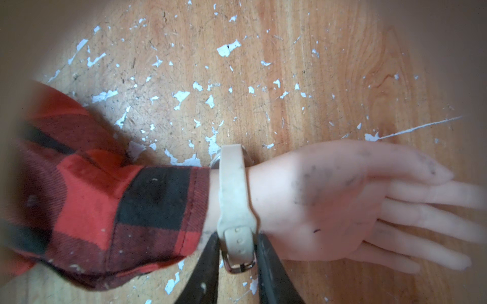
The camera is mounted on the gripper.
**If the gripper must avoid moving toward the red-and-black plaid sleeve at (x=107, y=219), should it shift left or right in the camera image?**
right

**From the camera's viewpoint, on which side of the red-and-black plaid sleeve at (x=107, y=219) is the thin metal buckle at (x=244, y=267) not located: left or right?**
left

